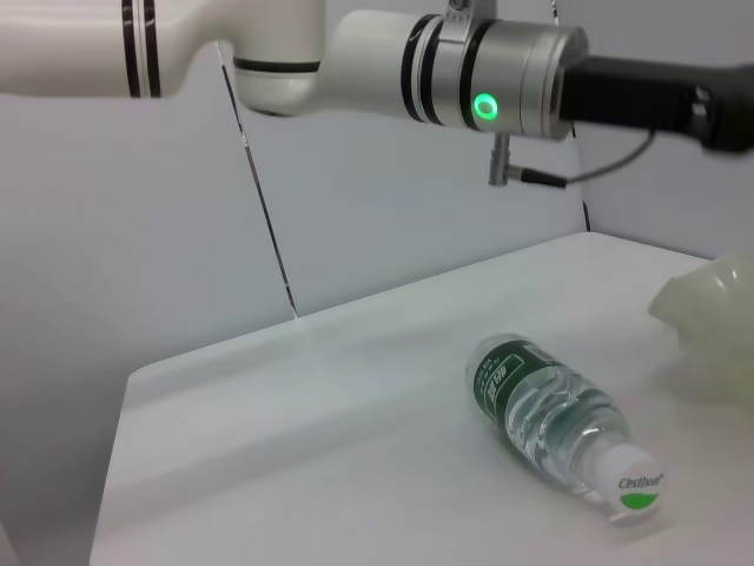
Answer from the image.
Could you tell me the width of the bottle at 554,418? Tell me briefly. To grasp the bottle at 554,418, the gripper must open about 0.061 metres.
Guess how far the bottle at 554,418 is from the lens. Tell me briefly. The bottle at 554,418 has a depth from the camera of 0.396 metres.
